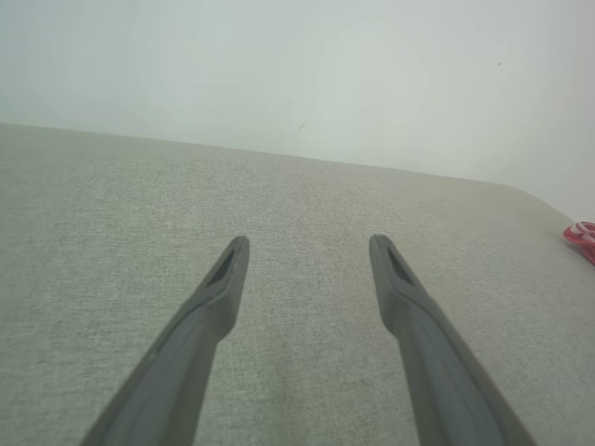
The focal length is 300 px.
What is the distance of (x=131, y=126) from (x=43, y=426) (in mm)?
470

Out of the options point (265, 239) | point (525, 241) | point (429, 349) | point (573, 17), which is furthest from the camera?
point (573, 17)

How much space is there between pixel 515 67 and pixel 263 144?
1.754 ft

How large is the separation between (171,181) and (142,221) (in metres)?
0.064

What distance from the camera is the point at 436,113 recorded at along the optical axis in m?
0.607

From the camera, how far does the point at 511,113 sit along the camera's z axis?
651 millimetres

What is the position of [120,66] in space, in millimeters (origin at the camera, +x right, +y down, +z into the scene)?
(-255, -226, 436)

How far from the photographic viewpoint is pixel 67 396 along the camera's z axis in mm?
119

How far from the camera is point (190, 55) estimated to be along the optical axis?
1.481ft

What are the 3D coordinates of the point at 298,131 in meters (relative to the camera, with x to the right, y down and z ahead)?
(0.002, -0.169, 0.559)

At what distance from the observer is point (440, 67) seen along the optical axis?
553mm

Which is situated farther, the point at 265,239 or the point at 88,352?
the point at 265,239

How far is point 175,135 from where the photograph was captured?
50.9cm

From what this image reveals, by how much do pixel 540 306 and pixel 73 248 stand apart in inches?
13.96

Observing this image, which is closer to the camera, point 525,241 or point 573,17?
point 525,241

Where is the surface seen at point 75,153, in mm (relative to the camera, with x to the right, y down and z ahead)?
(-200, -63, 271)

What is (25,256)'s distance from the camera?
0.165m

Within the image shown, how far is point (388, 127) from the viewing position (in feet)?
1.964

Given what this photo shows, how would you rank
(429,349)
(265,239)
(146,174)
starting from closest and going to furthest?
(429,349) → (265,239) → (146,174)

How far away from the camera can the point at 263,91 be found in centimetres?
50.5

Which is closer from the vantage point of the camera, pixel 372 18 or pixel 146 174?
pixel 146 174

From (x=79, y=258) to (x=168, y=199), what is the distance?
8.1 cm

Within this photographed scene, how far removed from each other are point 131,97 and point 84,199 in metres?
0.317
